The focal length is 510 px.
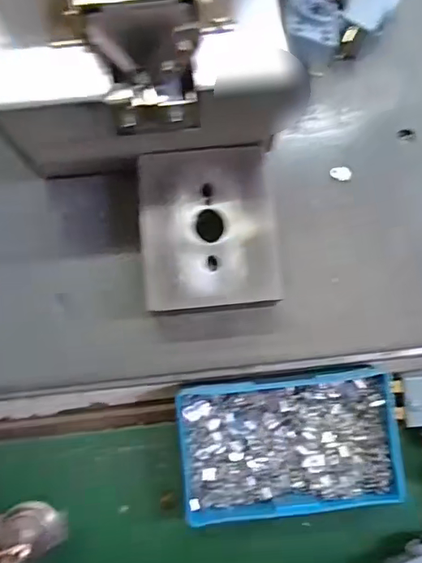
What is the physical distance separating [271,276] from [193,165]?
0.069m

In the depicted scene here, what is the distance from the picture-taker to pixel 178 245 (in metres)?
0.252

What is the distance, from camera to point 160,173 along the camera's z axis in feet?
0.836

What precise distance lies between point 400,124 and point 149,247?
0.539 feet

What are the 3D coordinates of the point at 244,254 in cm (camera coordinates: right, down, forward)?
(1.7, -1.4, 25.2)

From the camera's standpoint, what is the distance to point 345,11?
0.274m

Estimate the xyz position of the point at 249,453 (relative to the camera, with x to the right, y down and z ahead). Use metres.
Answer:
(0.022, 0.096, 0.286)

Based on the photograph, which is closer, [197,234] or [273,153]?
[197,234]

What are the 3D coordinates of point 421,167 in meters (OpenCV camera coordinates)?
(0.120, -0.065, 0.287)

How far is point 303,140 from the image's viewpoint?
289 mm

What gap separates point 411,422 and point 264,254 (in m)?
0.129

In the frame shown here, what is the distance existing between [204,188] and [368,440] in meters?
0.164

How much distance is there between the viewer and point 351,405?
28.5 centimetres

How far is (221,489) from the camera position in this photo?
0.284 m

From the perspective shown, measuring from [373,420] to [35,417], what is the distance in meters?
0.189

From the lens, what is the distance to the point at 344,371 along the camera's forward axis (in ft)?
0.933

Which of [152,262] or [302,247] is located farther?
[302,247]

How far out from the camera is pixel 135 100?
0.694 feet

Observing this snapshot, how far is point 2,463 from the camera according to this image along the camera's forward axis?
0.910 feet

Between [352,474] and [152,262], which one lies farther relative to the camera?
[352,474]

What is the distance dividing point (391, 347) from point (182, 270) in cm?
12.5
